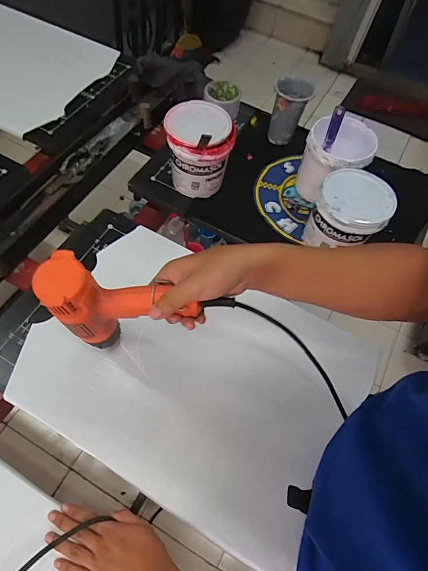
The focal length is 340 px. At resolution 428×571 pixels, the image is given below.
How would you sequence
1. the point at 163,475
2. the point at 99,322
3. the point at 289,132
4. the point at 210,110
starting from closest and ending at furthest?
the point at 99,322, the point at 163,475, the point at 210,110, the point at 289,132

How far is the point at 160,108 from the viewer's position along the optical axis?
0.898 m

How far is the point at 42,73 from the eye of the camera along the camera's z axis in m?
1.003

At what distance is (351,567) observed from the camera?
278mm

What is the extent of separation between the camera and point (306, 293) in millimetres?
421

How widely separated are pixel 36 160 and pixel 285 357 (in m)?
0.774

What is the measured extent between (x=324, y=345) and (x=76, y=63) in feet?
3.399

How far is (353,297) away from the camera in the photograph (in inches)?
16.78

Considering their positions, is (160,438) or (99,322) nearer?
(99,322)

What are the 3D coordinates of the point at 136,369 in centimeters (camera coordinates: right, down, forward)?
(-13.2, 14.4, 55.3)

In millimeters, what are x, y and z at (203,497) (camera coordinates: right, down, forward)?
(-15, 313, 471)

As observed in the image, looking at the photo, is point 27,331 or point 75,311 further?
point 27,331

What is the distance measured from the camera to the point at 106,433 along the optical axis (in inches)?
19.38

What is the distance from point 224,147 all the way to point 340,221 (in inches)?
9.94

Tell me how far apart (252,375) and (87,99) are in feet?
2.681

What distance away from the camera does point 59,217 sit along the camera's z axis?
74.9 cm

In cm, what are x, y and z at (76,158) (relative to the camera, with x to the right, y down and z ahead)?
(-29.9, -26.8, 75.5)

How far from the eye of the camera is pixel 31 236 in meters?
0.722

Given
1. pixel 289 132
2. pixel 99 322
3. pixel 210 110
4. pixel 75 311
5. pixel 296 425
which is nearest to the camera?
pixel 75 311

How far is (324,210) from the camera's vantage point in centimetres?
64.8

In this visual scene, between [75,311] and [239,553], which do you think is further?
[239,553]

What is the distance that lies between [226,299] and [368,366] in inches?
13.42

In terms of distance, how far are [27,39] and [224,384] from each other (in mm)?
1101
